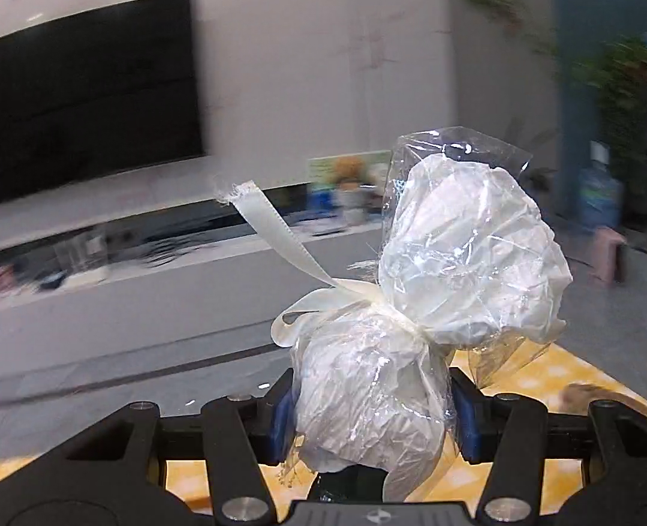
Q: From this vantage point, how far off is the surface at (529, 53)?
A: Approximately 206.4cm
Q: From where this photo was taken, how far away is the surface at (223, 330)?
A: Approximately 177.3cm
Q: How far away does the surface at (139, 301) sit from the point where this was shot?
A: Approximately 164.2cm
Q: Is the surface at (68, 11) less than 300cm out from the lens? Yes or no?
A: Yes
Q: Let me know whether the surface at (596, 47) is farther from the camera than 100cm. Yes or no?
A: Yes
